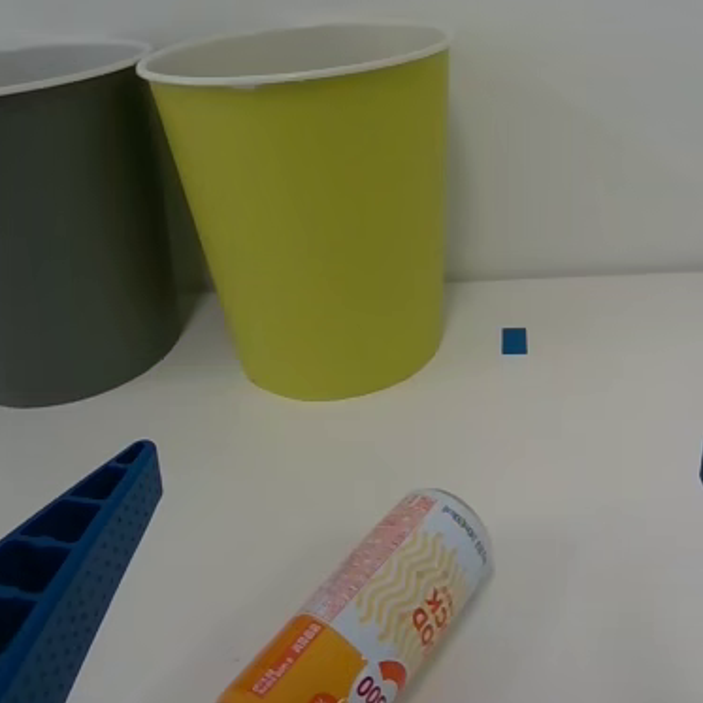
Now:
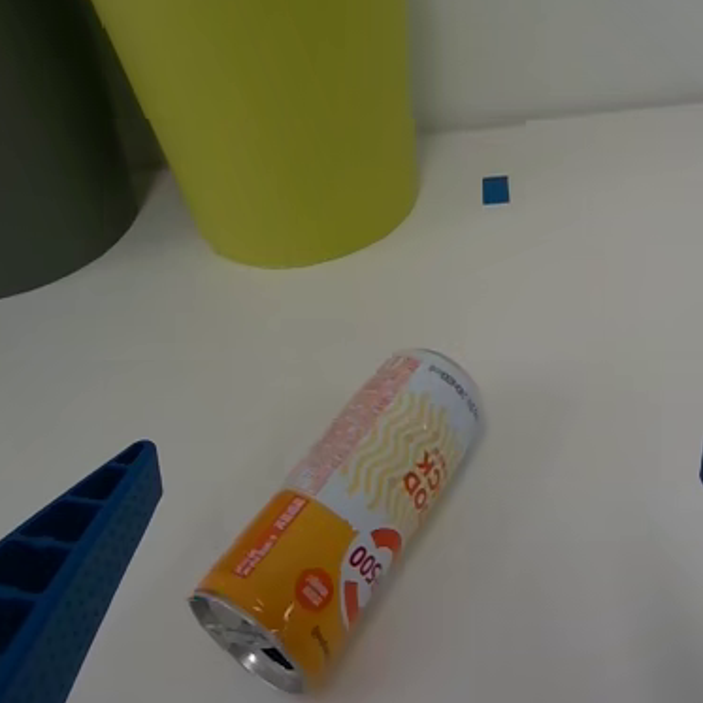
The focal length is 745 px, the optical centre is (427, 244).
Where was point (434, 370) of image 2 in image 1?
[447, 511]
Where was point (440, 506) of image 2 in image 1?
[445, 644]
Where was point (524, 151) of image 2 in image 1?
[544, 306]
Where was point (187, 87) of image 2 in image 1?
[246, 231]
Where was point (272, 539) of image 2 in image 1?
[288, 662]
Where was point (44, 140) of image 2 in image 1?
[109, 265]
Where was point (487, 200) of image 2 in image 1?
[505, 350]
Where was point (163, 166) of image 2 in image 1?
[208, 292]
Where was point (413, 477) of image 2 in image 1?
[422, 613]
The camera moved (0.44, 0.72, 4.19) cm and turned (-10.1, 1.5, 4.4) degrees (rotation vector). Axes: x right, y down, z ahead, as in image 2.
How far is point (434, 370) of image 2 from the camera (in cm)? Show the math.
Same point in image 1: (447, 511)
Lens distortion: small
Without the rotation = (447, 511) rotated by (10.1, -1.5, -4.4) degrees = (442, 369)
Disparity in x = 442 - 434 = 8 px, too small to triangulate
Depth by eye ≈ 31.9 cm
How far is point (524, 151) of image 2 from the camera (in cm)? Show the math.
Same point in image 1: (544, 306)
Lens distortion: small
Without the rotation = (544, 306) rotated by (10.1, -1.5, -4.4) degrees = (524, 166)
Disparity in y = 166 - 151 = 15 px
Pixels from centre = 166 - 244 = -78 px
Depth = (focal length × move down - pixels from centre × move ahead) / disparity = (745 × 0.72 - (-78) × 4.19) / 15 = (536.4 - (-326.82)) / 15 = 863.22 / 15 = 57.5 cm
